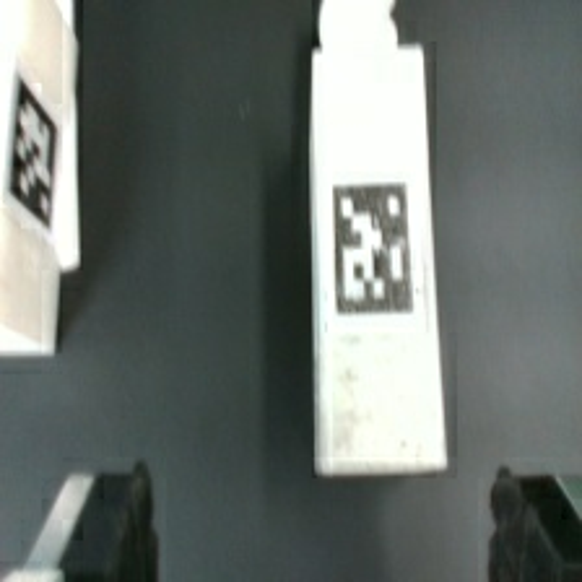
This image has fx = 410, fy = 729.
the spot at (180,274) observed depth ... 0.131 m.
depth reading for the spot at (180,432) ... 0.126 m.
lens-to-spot at (442,315) distance ... 0.130 m.
